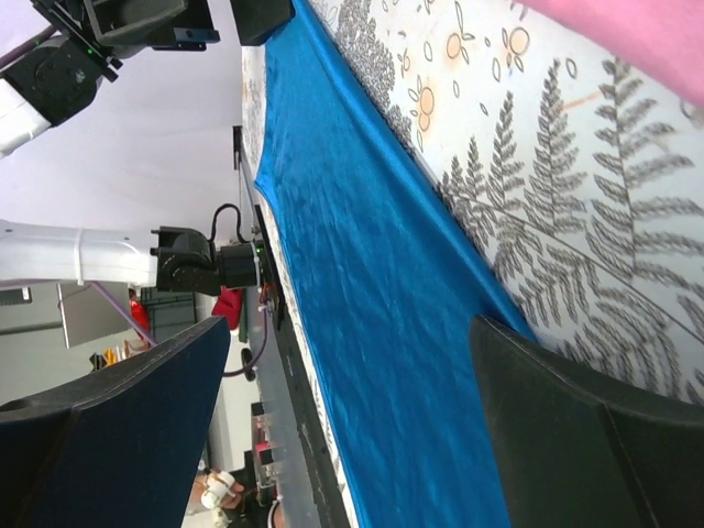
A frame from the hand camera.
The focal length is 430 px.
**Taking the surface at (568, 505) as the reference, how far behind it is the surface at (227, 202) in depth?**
About 32.5 in.

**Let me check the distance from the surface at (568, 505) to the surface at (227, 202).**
The distance is about 35.4 in.

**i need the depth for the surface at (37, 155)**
28.0 in from the camera.

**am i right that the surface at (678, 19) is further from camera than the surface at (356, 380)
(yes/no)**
no

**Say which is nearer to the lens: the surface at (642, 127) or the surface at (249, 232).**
Looks like the surface at (642, 127).

